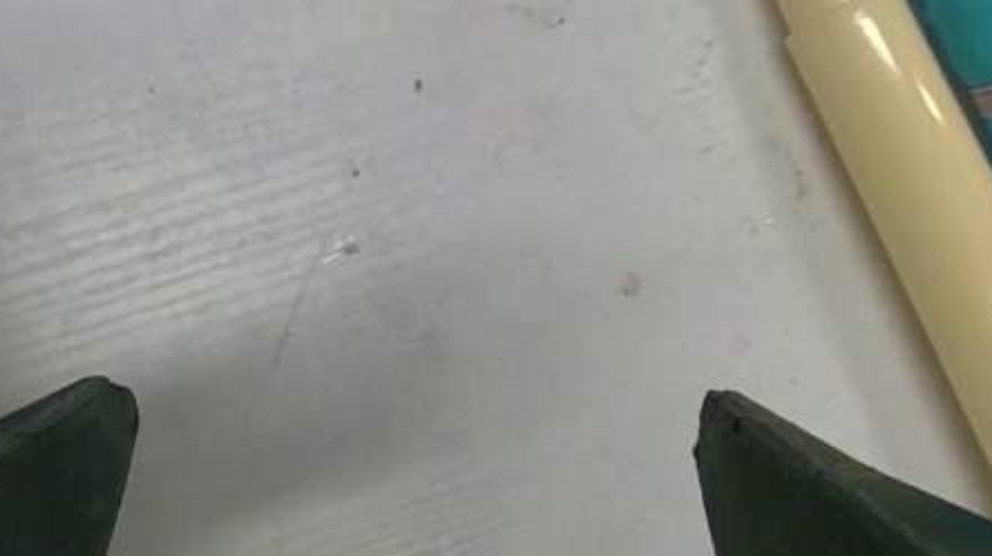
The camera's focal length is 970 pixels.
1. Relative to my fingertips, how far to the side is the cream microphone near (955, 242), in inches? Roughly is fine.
right 6 inches
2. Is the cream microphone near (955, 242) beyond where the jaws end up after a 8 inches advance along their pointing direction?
no
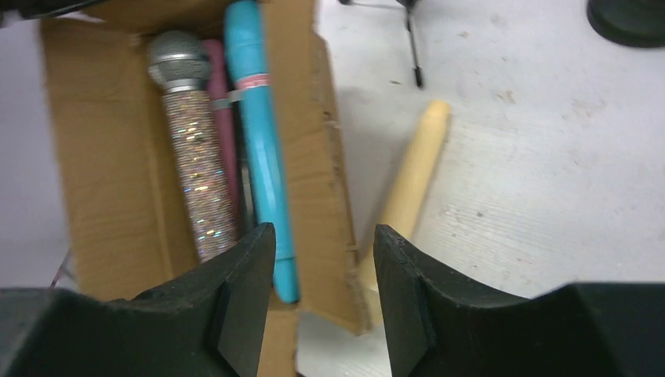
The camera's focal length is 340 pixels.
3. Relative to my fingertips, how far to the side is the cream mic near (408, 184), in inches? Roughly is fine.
right 3 inches
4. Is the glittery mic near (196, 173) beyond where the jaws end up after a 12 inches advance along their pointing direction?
no
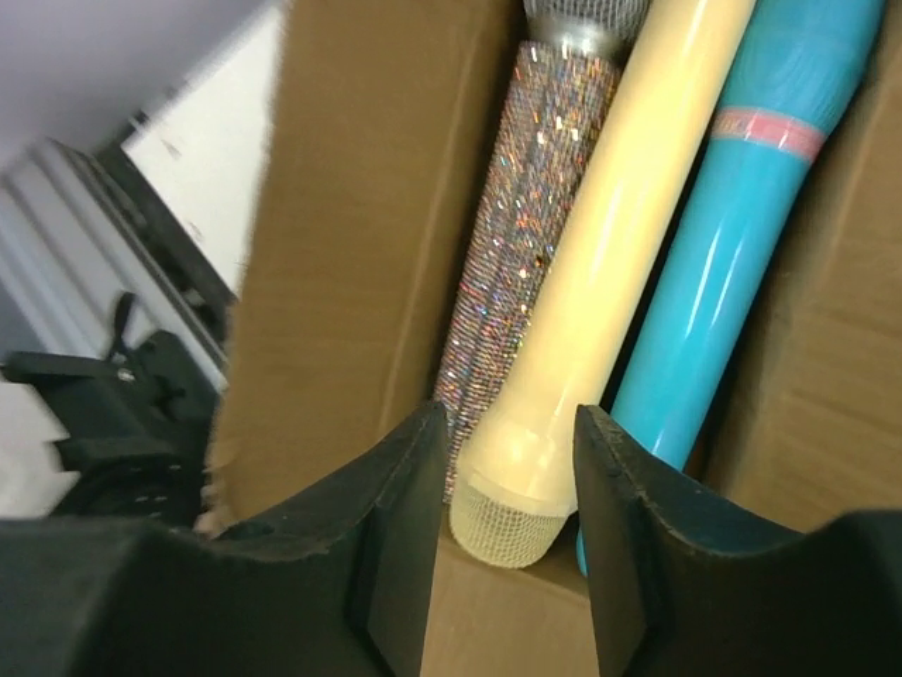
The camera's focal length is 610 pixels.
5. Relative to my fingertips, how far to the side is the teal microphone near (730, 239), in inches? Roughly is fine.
right 3 inches
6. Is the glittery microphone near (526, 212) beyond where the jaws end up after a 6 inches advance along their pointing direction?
no
